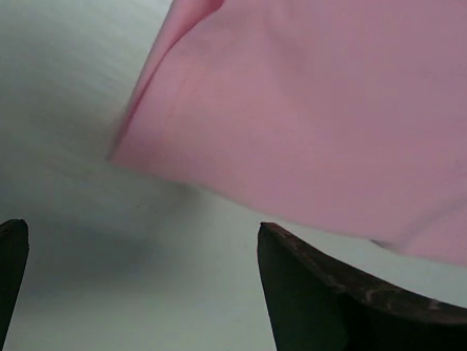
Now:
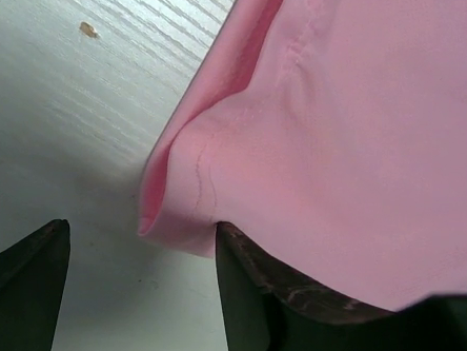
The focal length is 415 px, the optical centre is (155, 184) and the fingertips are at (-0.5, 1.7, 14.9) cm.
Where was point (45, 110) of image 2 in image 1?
[31, 44]
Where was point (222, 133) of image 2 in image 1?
[206, 56]
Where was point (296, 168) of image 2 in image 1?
[282, 87]
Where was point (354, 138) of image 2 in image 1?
[341, 53]
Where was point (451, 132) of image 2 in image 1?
[446, 42]
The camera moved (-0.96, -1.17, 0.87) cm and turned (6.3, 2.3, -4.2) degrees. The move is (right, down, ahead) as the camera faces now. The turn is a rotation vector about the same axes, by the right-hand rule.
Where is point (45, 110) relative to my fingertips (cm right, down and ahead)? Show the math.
Same point in image 1: (31, 44)
Lens distortion: small
With the camera's turn undone = (31, 44) rotated by (-6.3, -2.3, 4.2) degrees = (26, 83)
Shift in y = 83 − 110 = -27 px
Pixels from centre = 83 − 184 = -101 px
Depth = (focal length × move down − pixels from centre × move ahead) / shift = (415 × (-1.17) − (-101) × 0.87) / (-27) = (-485.55 − (-87.87)) / (-27) = -397.68 / (-27) = 14.7 cm
Right of the camera = (x − centre x) × depth / focal length = (45 − 155) × 14.7 / 415 = -3.9 cm
Down from the camera = (y − centre y) × depth / focal length = (110 − 184) × 14.7 / 415 = -2.6 cm
From the fingertips = (right, down, depth) − fingertips = (-3.9, -2.6, 14.7) − (-0.5, 1.7, 14.9) = (-3.4, -4.3, -0.2) cm
Would closing now pinch that exact spot? no
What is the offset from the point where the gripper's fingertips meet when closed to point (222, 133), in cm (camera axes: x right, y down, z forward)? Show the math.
Same point in image 1: (206, 56)
Lens distortion: small
With the camera's turn undone = (206, 56) rotated by (-6.3, -2.3, 4.2) degrees = (195, 108)
Shift in x = 195 − 222 = -27 px
Pixels from centre = 195 − 155 = 40 px
Depth = (focal length × move right − pixels from centre × move ahead) / shift = (415 × (-0.96) − 40 × 0.87) / (-27) = (-398.4 − 34.8) / (-27) = -433.2 / (-27) = 16.0 cm
Right of the camera = (x − centre x) × depth / focal length = (222 − 155) × 16.0 / 415 = 2.6 cm
Down from the camera = (y − centre y) × depth / focal length = (133 − 184) × 16.0 / 415 = -2.0 cm
From the fingertips = (right, down, depth) − fingertips = (2.6, -2.0, 16.0) − (-0.5, 1.7, 14.9) = (3.1, -3.7, 1.1) cm
Would closing now pinch that exact spot? no
